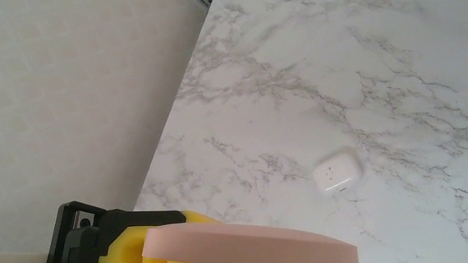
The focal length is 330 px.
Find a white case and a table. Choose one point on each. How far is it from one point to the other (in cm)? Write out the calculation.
White case: at (337, 171), depth ≈ 40.5 cm
Table: at (402, 81), depth ≈ 40.2 cm
Difference across the image ≈ 13.8 cm
Depth difference = 40.5 - 40.2 = 0.3 cm
Distance = sqrt(difference across the image^2 + depth difference^2) = sqrt(13.8^2 + 0.3^2) = 13.8 cm
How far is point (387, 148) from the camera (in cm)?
39.1
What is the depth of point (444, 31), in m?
0.385
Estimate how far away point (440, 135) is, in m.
0.357
